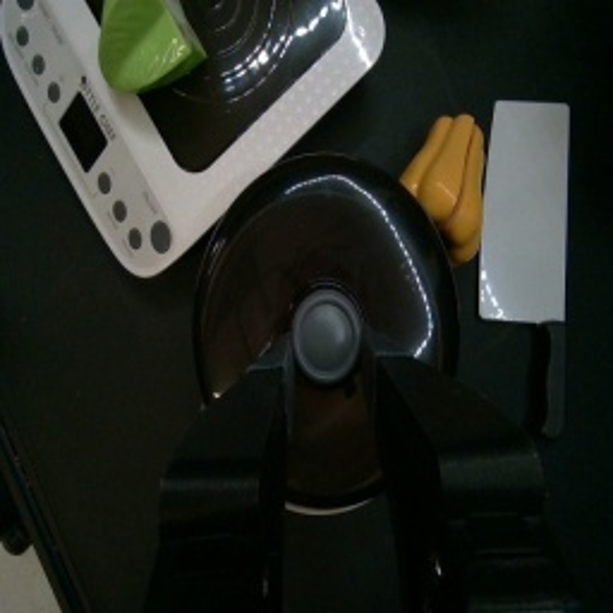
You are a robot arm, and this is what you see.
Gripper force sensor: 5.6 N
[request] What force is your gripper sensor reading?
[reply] 5.6 N
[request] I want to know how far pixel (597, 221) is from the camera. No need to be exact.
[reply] 24 cm
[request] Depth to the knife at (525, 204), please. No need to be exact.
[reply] 23 cm
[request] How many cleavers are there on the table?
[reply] Just one.
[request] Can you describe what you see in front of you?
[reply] I see a dark round lid with a knob between my gripper's fingers, with a white cooktop-like appliance holding a green object, a yellow-orange pepper and a cleaver around it on a dark surface.
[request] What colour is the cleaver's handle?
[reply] The cleaver's handle is black.
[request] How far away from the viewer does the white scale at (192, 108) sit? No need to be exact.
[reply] 22 cm
